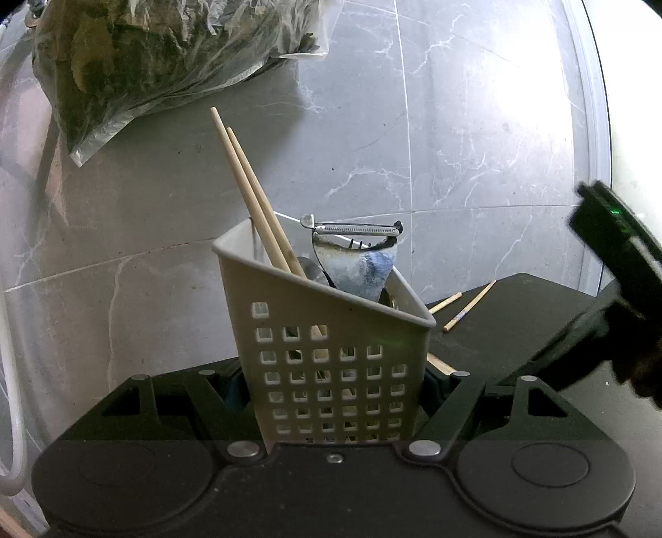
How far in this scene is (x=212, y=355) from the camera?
0.345 metres

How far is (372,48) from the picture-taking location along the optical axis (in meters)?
0.316

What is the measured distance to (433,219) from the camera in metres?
0.432

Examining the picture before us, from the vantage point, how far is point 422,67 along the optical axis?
0.354 meters

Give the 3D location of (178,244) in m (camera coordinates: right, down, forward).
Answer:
(-0.166, -0.043, 0.297)

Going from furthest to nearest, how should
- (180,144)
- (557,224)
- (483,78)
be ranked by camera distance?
(557,224) → (483,78) → (180,144)

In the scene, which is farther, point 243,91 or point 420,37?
point 420,37

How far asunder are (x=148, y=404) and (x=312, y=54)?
319 millimetres

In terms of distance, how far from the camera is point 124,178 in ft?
0.823

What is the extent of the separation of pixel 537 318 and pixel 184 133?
0.520 metres

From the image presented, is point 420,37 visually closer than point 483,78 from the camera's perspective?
Yes

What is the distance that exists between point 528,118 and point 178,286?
691 millimetres

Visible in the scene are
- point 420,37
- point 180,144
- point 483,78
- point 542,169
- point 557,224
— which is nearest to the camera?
point 180,144

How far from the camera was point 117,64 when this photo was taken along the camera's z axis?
115mm

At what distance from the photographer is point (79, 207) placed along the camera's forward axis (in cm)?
23.5

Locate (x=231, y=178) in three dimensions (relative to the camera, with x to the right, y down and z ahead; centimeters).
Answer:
(-10.9, -11.3, 30.2)

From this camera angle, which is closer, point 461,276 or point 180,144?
point 180,144

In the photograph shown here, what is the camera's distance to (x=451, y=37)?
357 mm

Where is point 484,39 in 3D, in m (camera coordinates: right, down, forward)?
(0.277, -0.454, 0.384)

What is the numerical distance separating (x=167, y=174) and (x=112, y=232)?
0.085 metres

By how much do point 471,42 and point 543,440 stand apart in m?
0.592

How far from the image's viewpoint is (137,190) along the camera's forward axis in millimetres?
261

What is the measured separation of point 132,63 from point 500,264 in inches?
24.18
